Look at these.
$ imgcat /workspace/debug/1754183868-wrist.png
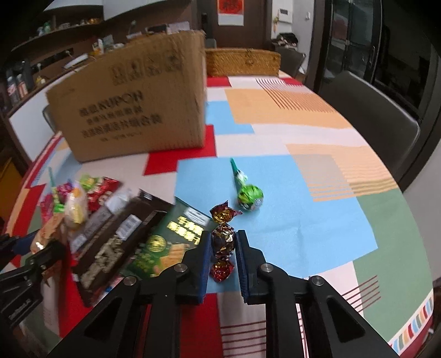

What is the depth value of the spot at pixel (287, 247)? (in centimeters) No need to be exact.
14
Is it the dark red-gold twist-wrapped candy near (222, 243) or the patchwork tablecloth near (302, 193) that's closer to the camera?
dark red-gold twist-wrapped candy
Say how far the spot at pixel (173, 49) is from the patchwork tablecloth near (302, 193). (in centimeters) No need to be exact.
20
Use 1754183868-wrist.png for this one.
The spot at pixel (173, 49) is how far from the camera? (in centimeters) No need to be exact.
12
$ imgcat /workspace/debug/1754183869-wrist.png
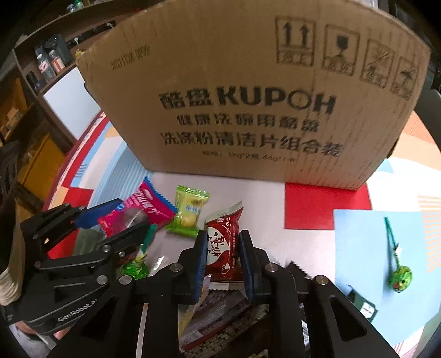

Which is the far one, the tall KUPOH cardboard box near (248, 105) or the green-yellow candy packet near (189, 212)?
green-yellow candy packet
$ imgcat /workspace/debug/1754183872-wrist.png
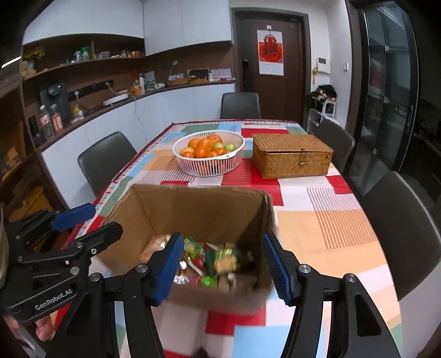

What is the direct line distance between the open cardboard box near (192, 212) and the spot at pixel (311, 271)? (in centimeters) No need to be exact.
23
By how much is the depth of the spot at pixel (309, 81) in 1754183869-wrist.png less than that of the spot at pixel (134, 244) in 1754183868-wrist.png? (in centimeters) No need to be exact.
6
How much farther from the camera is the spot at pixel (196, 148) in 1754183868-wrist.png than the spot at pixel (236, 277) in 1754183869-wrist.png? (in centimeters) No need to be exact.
12
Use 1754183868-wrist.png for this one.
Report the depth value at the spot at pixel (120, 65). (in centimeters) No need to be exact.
12
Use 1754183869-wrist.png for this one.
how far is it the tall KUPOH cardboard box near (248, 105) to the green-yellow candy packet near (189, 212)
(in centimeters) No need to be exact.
10
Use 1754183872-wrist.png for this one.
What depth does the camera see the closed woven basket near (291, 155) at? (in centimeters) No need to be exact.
47
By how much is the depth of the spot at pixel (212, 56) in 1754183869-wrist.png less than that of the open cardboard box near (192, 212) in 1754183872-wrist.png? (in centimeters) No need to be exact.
22
